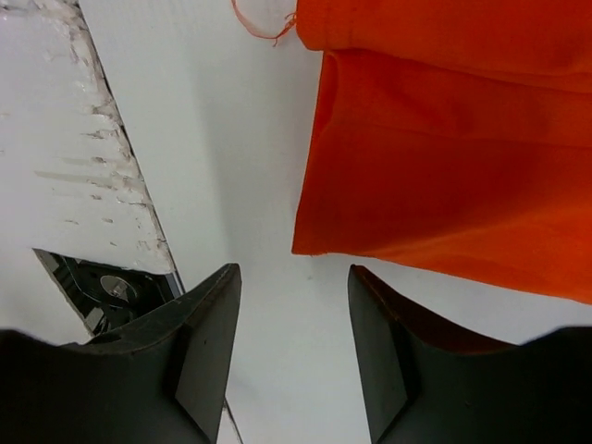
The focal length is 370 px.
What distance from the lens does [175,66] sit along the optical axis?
15.4 cm

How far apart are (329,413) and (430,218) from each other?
0.831 ft

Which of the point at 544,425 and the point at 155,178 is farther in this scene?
the point at 155,178

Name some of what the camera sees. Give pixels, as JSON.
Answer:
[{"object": "loose orange thread", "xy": [288, 25]}]

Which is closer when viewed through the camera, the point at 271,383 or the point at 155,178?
the point at 155,178

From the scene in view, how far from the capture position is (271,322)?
25.8cm

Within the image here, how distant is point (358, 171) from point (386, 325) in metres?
0.07

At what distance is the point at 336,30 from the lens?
0.11m

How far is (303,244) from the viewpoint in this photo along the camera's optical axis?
17.0 centimetres

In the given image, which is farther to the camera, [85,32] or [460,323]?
[460,323]

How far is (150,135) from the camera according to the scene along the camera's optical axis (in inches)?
7.11

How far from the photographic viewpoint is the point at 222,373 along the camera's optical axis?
11.5 cm

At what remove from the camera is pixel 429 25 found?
0.335 feet

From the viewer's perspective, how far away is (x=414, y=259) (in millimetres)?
165

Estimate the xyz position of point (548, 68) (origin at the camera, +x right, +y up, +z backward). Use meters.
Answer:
(0.073, 0.043, -0.103)

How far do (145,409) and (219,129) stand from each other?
13.1 centimetres

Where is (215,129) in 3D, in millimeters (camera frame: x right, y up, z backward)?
(-36, 42, -169)

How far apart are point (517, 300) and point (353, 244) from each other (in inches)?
3.89
